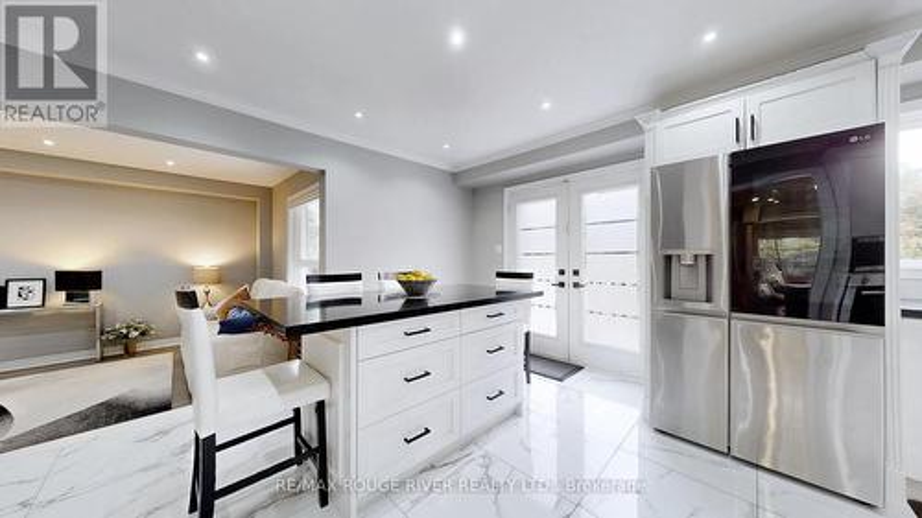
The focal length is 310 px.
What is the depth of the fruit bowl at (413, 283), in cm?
206.6
